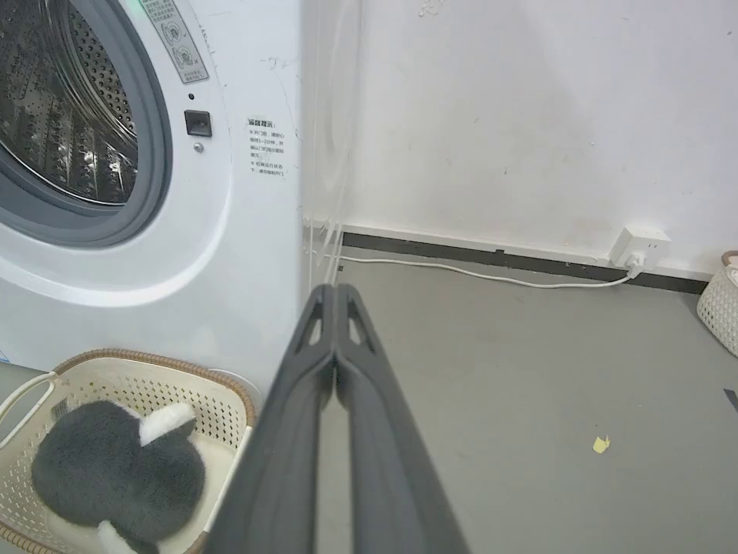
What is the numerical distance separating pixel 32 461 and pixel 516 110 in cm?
96.1

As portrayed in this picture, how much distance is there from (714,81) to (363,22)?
0.656 meters

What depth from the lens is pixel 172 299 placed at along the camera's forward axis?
1.403ft

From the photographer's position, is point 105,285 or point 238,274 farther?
point 105,285

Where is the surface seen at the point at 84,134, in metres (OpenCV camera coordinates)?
(-0.477, -0.241, 0.571)

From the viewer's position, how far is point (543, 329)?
2.795 ft

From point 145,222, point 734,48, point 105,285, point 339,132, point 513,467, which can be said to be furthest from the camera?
point 734,48

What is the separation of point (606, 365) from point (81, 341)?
0.945 meters

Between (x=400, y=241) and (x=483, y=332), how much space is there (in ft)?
0.968

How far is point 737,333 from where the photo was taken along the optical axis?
2.782 feet

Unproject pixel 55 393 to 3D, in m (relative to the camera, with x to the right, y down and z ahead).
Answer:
(-0.423, 0.159, 0.458)

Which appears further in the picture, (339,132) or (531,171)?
(531,171)

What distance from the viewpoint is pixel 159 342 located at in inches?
19.11

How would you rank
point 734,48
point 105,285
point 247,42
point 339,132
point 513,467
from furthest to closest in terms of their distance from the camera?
1. point 734,48
2. point 513,467
3. point 339,132
4. point 105,285
5. point 247,42

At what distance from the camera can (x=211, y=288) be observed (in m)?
0.411

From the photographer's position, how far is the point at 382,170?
85.8 cm

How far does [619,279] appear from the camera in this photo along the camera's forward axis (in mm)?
971

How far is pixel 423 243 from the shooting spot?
95.7 centimetres

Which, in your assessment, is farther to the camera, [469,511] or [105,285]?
[469,511]

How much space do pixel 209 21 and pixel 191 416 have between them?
472 mm

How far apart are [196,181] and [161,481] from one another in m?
0.360

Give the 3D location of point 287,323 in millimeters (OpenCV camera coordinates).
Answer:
(-96, 54, 434)

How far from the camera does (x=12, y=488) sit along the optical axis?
1.306 ft
